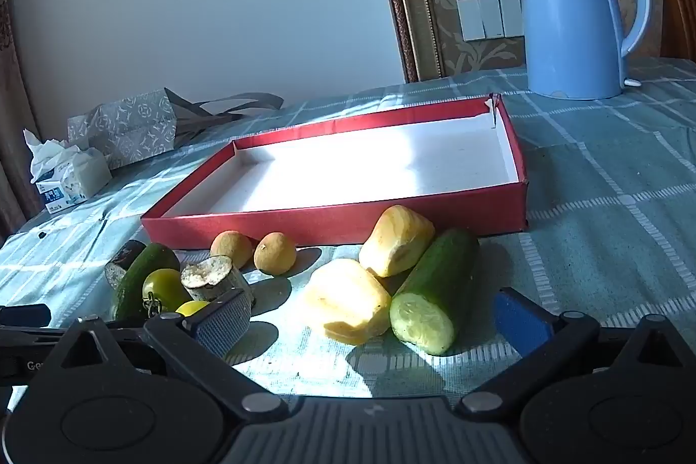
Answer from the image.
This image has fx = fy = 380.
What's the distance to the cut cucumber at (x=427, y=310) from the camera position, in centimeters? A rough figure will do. About 16 centimeters.
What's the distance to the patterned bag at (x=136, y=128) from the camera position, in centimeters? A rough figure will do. About 60 centimeters.
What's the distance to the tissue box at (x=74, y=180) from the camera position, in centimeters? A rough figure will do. About 50 centimeters.
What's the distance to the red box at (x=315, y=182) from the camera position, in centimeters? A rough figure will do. About 35 centimeters.
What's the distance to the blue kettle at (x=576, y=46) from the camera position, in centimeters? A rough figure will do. About 41 centimeters.
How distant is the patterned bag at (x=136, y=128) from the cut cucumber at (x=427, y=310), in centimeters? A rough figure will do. About 67 centimeters.
